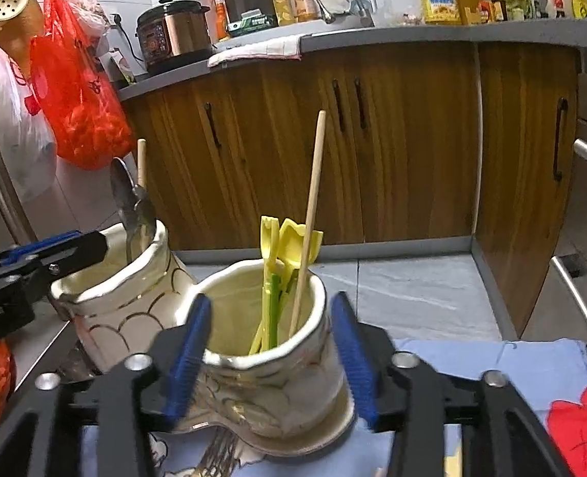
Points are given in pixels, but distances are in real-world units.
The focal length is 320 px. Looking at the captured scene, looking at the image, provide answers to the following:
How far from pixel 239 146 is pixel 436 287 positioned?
803mm

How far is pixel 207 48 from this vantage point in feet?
3.26

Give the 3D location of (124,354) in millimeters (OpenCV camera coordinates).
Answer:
(-93, 66, 149)

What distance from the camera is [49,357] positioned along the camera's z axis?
357mm

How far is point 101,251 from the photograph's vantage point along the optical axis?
150 mm

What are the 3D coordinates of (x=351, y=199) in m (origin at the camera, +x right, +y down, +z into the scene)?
(0.193, -0.126, 1.020)

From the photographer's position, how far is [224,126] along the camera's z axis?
94.4 centimetres

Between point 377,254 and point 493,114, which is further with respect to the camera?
point 377,254

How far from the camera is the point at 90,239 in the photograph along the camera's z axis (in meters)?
0.14

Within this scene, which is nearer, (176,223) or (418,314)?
(418,314)

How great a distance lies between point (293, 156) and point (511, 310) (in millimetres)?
793

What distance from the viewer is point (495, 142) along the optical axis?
28.18 inches

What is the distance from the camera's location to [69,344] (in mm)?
403

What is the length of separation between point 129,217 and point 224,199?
3.087ft

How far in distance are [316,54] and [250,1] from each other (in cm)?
85.4

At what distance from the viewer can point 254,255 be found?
1222mm

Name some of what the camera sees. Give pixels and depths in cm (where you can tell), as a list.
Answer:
- cloth (539, 380)
- wooden chopstick (311, 207): 16.5 cm
- gold fork (206, 469): 18.1 cm

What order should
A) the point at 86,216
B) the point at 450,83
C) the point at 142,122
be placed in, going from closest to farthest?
the point at 450,83, the point at 86,216, the point at 142,122
